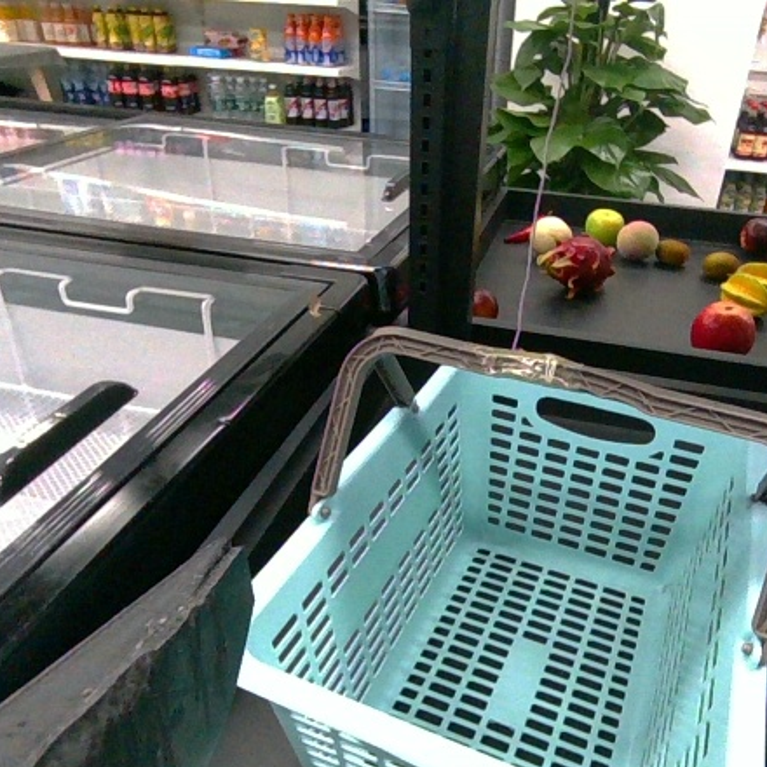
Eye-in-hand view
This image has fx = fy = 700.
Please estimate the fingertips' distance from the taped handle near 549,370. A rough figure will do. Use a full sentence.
The taped handle near 549,370 lies roughly 12 inches from the fingertips.
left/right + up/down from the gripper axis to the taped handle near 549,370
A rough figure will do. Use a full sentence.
The alignment correction needed for the taped handle near 549,370 in the gripper frame is 2 inches to the right and 4 inches down.
